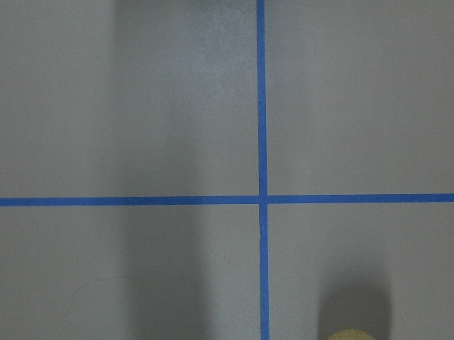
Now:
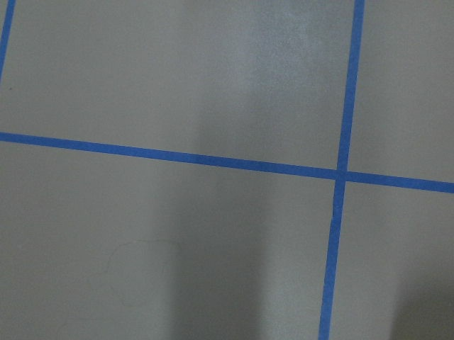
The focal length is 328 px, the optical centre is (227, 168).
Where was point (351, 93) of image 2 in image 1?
[263, 129]
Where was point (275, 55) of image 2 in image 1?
[197, 102]
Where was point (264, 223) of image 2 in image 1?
[205, 248]
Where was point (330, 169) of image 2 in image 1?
[253, 195]
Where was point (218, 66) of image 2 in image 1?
[148, 116]
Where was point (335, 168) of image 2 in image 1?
[257, 194]
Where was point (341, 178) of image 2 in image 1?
[263, 201]
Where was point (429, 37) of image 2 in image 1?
[320, 76]
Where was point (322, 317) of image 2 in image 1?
[261, 320]
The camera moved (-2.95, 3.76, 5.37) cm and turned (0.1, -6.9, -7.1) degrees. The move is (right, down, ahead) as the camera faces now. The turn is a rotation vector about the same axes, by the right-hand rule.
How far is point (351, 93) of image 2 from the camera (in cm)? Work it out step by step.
In image 1: (263, 129)
Lens distortion: small
Without the rotation = (263, 129) rotated by (-0.1, 6.9, 7.1) degrees = (308, 136)
Shift in x = 308 - 351 = -43 px
Pixels from centre = 308 - 227 = 81 px
Depth = (focal length · move right - pixels from centre · move ahead) / shift = (328 · (-2.95) - 81 · 5.37) / (-43) = (-967.6 - 434.97) / (-43) = -1402.57 / (-43) = 32.6 cm
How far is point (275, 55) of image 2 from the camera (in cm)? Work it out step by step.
In image 1: (197, 102)
Lens distortion: small
Without the rotation = (197, 102) rotated by (-0.1, 6.9, 7.1) degrees = (245, 102)
Shift in y = 102 - 55 = 47 px
Pixels from centre = 102 - 168 = -66 px
Depth = (focal length · move down - pixels from centre · move ahead) / shift = (328 · 3.76 - (-66) · 5.37) / 47 = (1233.28 - (-354.42)) / 47 = 1587.7 / 47 = 33.8 cm
